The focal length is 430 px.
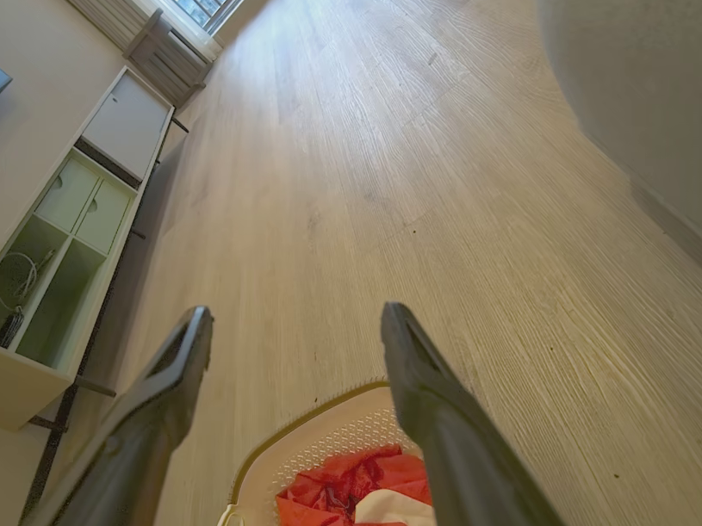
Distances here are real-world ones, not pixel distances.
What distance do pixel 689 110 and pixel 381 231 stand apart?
2.024 feet

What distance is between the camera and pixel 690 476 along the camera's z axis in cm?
41.7

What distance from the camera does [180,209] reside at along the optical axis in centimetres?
186.1

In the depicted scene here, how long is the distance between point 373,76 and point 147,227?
55.64 inches

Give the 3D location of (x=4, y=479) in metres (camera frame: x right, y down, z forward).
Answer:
(-1.064, 0.674, 1.186)

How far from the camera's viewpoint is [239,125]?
1.93m

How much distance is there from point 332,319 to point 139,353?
33.83 inches

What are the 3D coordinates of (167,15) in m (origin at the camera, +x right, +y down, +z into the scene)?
(-1.428, -1.942, 3.103)

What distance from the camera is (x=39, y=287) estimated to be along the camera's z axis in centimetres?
122.6

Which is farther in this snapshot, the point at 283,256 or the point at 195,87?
the point at 195,87

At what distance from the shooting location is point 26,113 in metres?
2.00

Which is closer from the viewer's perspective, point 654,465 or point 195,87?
point 654,465

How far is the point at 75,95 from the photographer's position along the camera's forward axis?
2.38 meters

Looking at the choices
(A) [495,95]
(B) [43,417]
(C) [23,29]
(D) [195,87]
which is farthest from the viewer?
(D) [195,87]

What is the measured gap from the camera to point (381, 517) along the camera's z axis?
48.5 cm

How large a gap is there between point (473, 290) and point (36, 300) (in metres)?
1.25

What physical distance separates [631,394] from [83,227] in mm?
1651

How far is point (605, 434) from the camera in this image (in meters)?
0.47

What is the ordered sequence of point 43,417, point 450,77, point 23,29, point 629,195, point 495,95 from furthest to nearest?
point 23,29 → point 43,417 → point 450,77 → point 495,95 → point 629,195

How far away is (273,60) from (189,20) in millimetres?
1673

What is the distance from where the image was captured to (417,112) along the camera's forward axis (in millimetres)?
1017

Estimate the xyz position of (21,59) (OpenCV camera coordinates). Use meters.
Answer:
(-1.911, -1.187, 2.182)

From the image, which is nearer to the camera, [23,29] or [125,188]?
[125,188]
